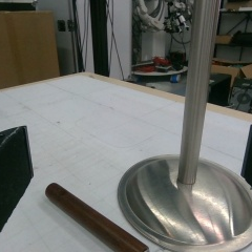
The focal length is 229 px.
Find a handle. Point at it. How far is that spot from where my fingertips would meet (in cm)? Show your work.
Where the fingertips would meet: at (130, 139), depth: about 11.2 cm
Handle: at (92, 220), depth: about 20.2 cm
Ahead = object depth - fingertip depth = 20.2 - 11.2 = 9.0 cm
Right of the fingertips: about -2.6 cm
Down from the fingertips: about 7.8 cm
Distance = sqrt(ahead^2 + right^2 + down^2) = sqrt(9.0^2 + (-2.6)^2 + 7.8^2) = 12.2 cm
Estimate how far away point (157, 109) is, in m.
0.47
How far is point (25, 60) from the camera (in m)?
2.04
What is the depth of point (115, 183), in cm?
26.8
